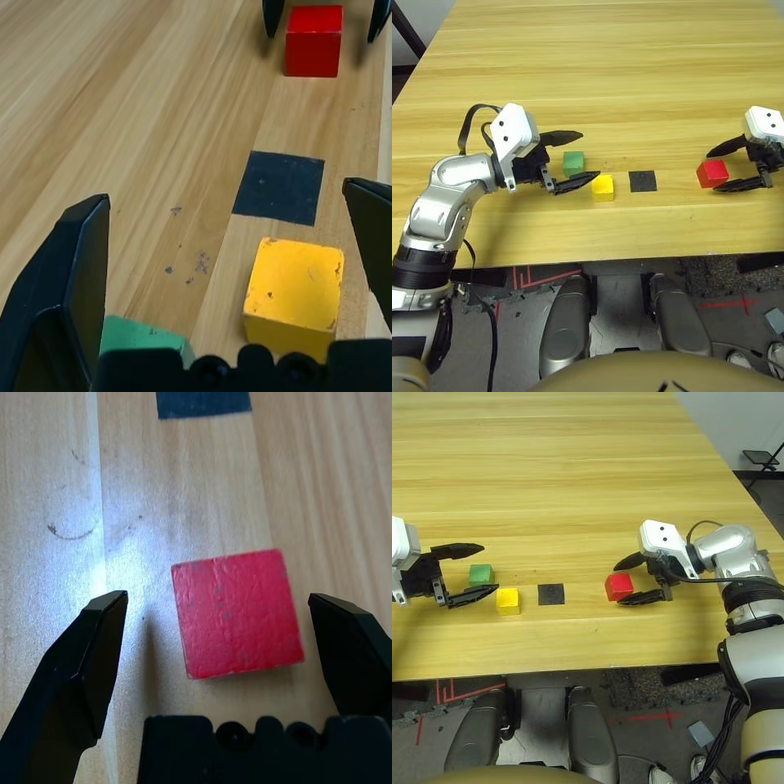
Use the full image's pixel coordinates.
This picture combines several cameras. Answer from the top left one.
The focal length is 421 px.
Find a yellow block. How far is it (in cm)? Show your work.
Location: (293, 291)
Edges: (247, 290), (338, 306)
Span in the image = sqrt((338 - 247)^2 + (306 - 290)^2) = 92 px
Real span: about 3.8 cm
Distance from the camera = focal length * real span / span in the image = 421 * 3.8 / 92 = 17.4 cm
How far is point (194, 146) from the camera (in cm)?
30.7
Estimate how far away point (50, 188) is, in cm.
30.1
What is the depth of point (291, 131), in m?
0.300
